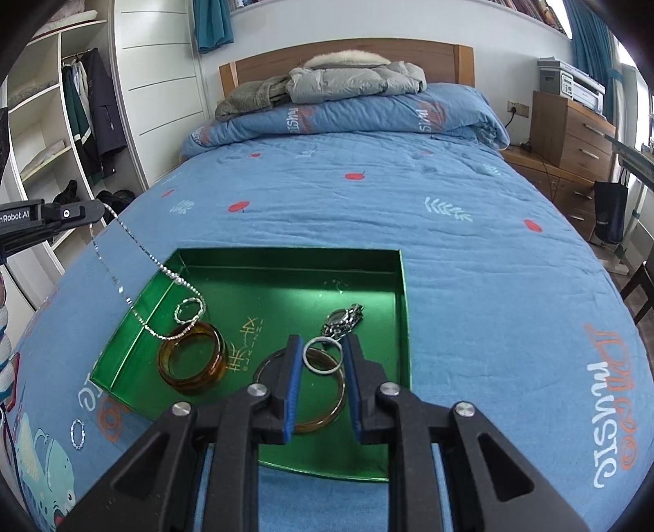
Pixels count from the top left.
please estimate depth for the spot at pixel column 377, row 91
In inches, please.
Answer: 31.5 inches
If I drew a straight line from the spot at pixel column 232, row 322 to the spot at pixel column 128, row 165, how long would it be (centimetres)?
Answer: 145.2 centimetres
